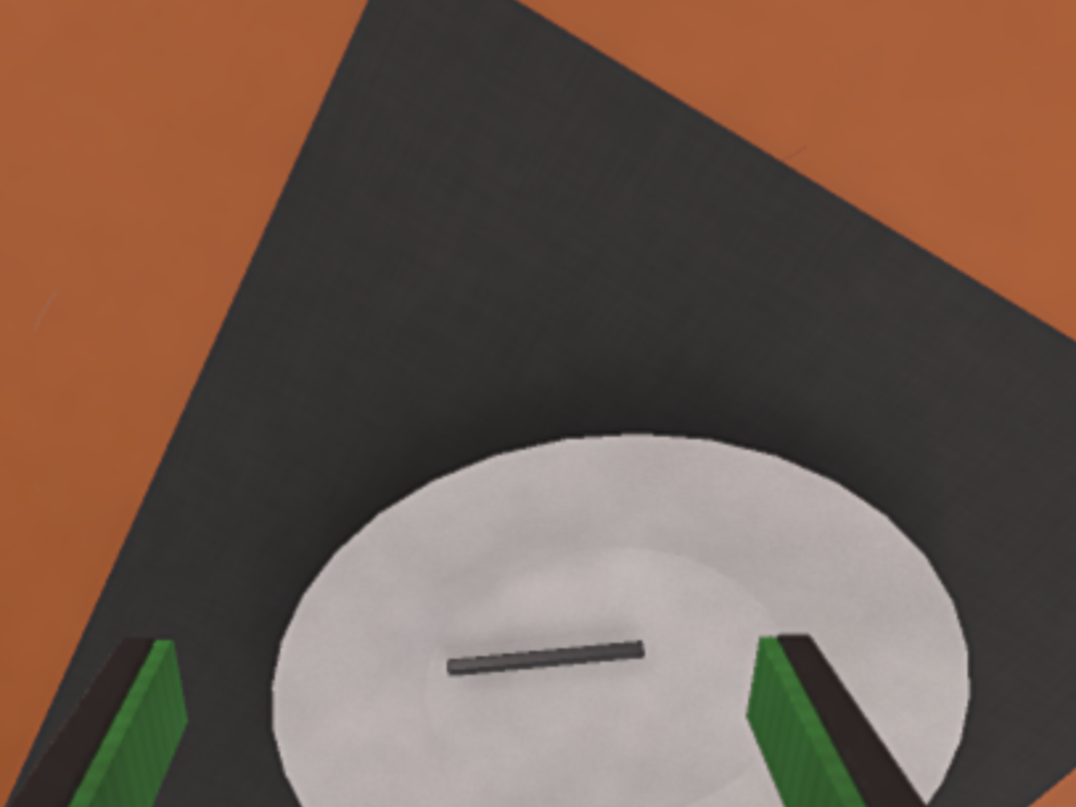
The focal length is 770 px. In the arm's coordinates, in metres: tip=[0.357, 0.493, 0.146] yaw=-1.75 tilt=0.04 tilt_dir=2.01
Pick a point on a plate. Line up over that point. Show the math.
Plate: at (601, 747)
Spot straight below the gripper: (476, 469)
Error right in the image ~ 0.030 m
Error up in the image ~ -0.088 m
Image right, in the arm's axes = (cos(yaw), sin(yaw)) = (cos(-1.75), sin(-1.75)) = (-0.178, -0.984)
Image up, in the arm's axes = (-sin(yaw), cos(yaw)) = (0.984, -0.178)
Move = error right * image right + error up * image up = 0.030 * (-0.178, -0.984) + (-0.088) * (0.984, -0.178) = (-0.092, -0.014) m
New position = tip + move = (0.357, 0.493) + (-0.092, -0.014) = (0.265, 0.479) m
Distance to move = sqrt((-0.092)**2 + (-0.014)**2) = 0.093 m
Lined up to begin with (within 0.02 m)? 0.093 >= 0.02, so no
